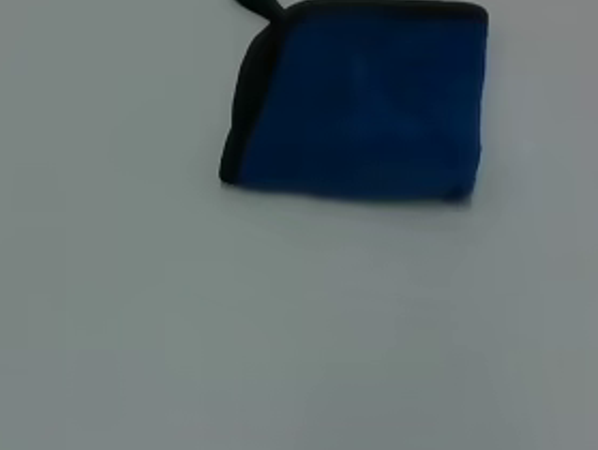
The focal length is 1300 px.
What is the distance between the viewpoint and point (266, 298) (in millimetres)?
565

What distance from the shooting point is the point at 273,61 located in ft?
2.059

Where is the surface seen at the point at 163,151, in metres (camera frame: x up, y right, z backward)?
(0.035, -0.063, -0.612)

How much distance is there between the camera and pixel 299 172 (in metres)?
0.594

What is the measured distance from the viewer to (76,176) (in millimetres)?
602

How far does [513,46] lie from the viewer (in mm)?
655

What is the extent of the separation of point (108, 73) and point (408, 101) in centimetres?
14.7

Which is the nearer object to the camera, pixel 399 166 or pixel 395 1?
pixel 399 166

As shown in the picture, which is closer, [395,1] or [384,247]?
[384,247]

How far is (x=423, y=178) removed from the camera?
1.928 ft

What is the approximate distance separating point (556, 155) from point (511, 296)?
0.082m

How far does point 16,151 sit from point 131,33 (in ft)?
0.299

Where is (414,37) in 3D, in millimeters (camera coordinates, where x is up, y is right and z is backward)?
(87, 53, -630)

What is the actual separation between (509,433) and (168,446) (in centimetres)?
13.6

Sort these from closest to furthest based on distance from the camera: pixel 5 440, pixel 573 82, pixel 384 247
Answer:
pixel 5 440
pixel 384 247
pixel 573 82

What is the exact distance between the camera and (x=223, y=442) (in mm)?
523

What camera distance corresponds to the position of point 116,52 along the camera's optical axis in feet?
2.129

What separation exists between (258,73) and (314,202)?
73 mm

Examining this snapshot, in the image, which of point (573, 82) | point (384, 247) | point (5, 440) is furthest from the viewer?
point (573, 82)

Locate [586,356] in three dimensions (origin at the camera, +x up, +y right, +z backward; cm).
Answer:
(-5.5, 11.7, -55.2)

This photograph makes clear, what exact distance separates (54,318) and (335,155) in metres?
0.145

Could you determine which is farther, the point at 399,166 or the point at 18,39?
the point at 18,39

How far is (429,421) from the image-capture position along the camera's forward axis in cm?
53.2
